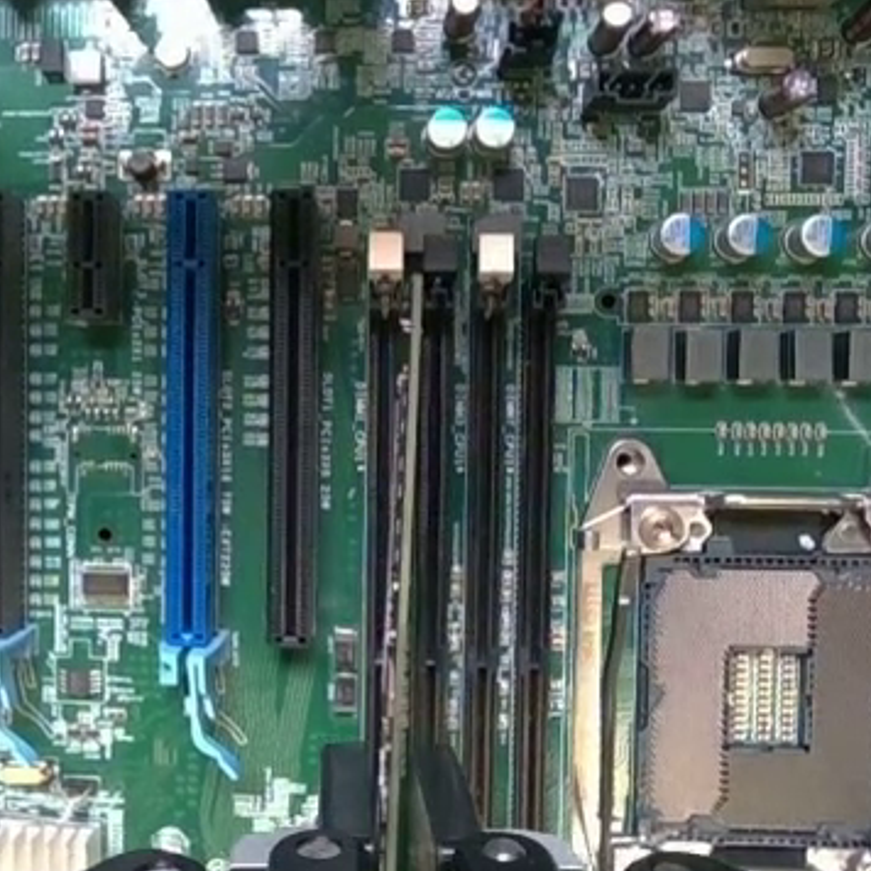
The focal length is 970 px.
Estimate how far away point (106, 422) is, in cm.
20.1
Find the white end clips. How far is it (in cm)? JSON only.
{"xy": [387, 250], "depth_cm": 17.8}
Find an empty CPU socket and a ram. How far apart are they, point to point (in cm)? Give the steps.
Empty CPU socket: at (764, 688), depth ~ 19.3 cm
Ram: at (397, 551), depth ~ 19.5 cm
Offset in the image plane ~ 7.9 cm
Depth offset = 19.5 - 19.3 = 0.2 cm
Total distance = sqrt(offset in the image plane**2 + depth offset**2) = sqrt(7.9**2 + 0.2**2) = 7.9 cm
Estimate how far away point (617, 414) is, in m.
0.194
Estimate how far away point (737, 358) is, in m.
0.188
